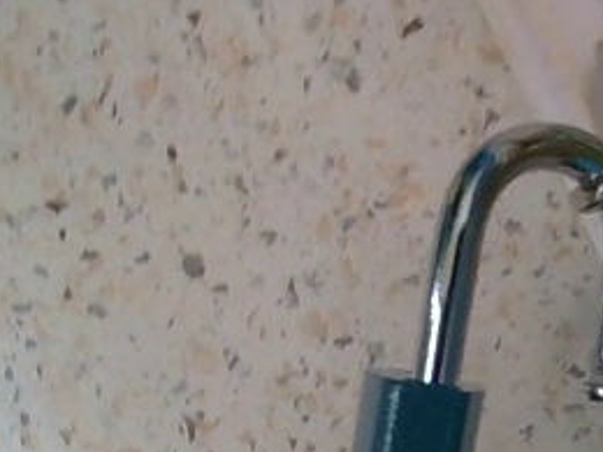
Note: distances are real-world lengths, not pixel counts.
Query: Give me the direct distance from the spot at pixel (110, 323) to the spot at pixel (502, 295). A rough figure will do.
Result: 2 inches
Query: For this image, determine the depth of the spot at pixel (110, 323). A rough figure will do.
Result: 5 inches
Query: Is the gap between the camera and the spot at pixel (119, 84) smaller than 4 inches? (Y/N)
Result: N
